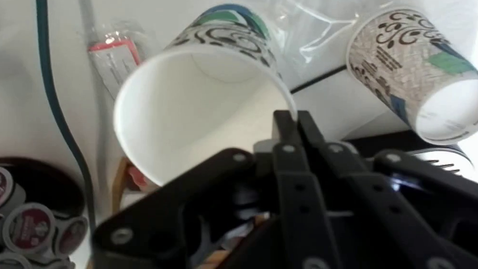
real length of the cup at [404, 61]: 13.0 cm
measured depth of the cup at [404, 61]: 28.0 cm
